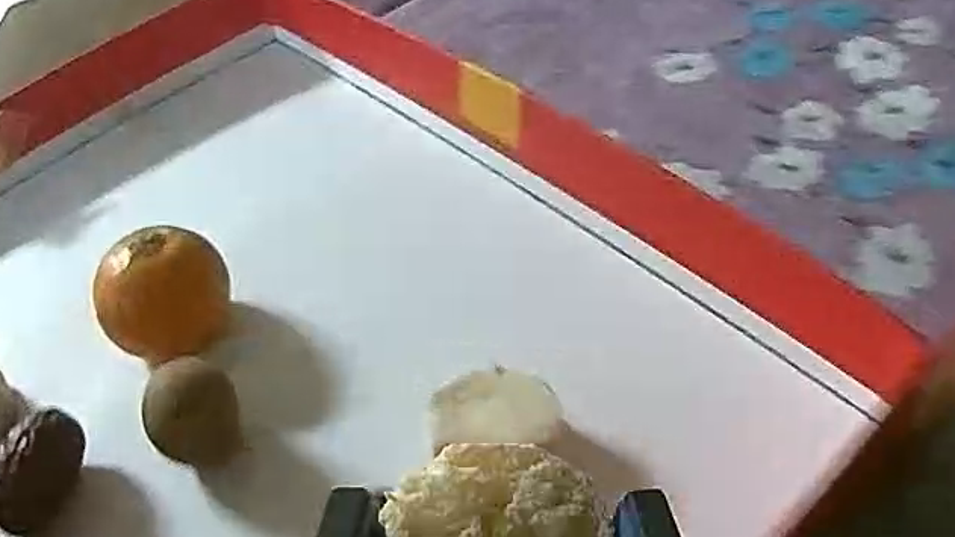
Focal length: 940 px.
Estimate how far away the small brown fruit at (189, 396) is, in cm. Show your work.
Actual span: about 2.3 cm
Edge pixels: (186, 357), (195, 464)
Span in pixels = sqrt((195 - 186)^2 + (464 - 357)^2) = 107 px
Depth = focal length * actual span / span in pixels = 940 * 2.3 / 107 = 20.2 cm
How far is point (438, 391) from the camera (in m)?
0.188
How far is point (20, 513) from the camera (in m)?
0.178
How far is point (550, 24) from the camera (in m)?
0.316
